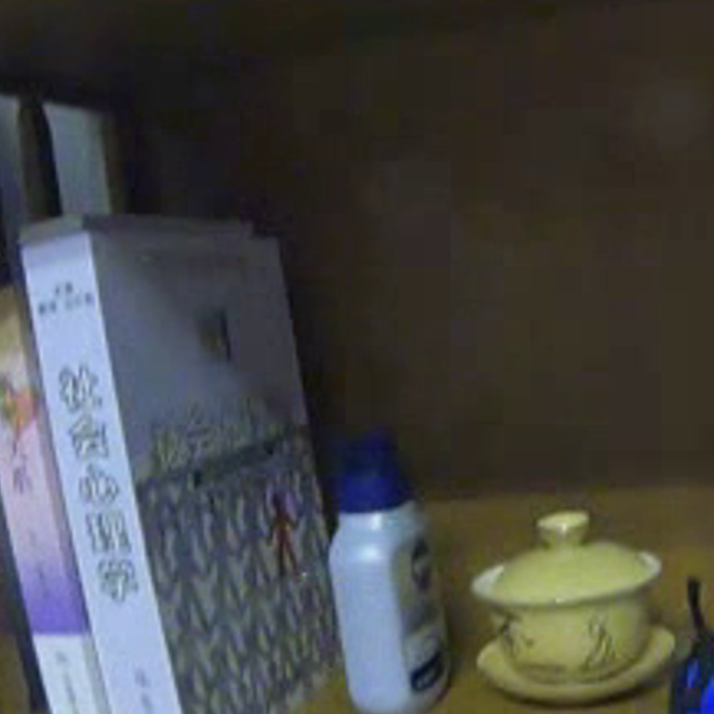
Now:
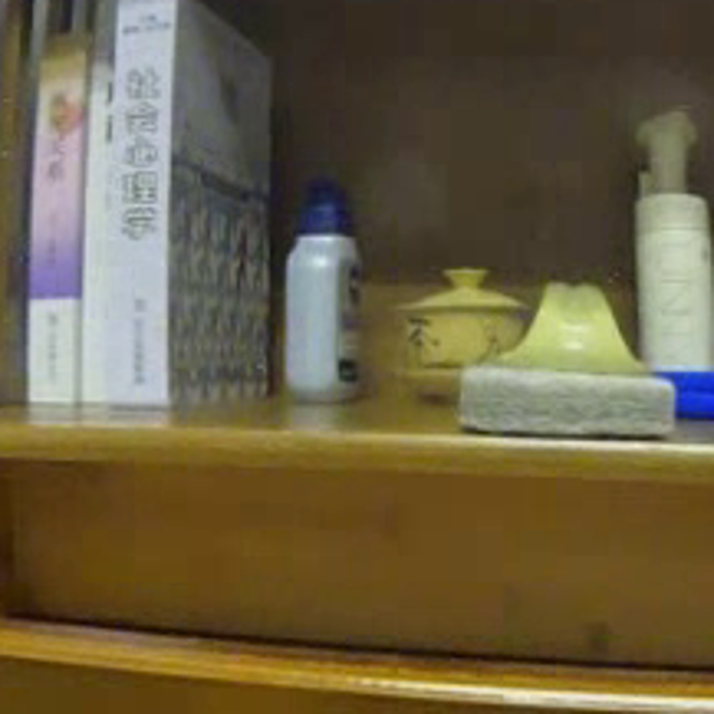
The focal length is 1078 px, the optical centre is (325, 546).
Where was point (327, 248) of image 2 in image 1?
[377, 532]
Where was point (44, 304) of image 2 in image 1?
[49, 640]
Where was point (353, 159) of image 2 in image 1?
[413, 344]
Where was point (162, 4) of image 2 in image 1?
[78, 265]
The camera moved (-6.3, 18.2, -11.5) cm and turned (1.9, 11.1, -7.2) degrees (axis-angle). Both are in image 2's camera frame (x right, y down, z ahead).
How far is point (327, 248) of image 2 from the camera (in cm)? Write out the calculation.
Match in image 1: (377, 532)
Lens distortion: too large to triangulate
Depth by eye: about 54.2 cm
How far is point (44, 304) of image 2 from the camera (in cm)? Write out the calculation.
Match in image 1: (49, 640)
Lens distortion: too large to triangulate
Depth by eye: about 53.5 cm
